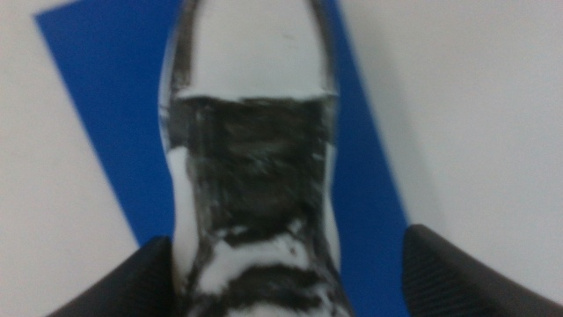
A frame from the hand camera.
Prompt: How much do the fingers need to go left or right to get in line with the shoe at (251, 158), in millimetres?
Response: Left by 11 millimetres.

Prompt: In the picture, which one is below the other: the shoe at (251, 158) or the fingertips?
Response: The fingertips.

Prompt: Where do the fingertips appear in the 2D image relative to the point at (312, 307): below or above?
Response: Above.

